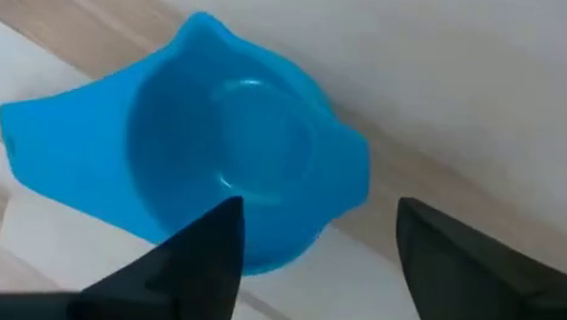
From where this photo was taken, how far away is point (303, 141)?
4 inches.
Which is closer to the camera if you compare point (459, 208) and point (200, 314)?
Point (200, 314).
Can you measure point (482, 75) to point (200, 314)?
4 inches.
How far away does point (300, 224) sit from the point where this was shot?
4 inches.
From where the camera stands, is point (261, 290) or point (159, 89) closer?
Point (159, 89).
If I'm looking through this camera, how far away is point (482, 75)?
4 inches.
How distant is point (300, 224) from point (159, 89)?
2 inches.
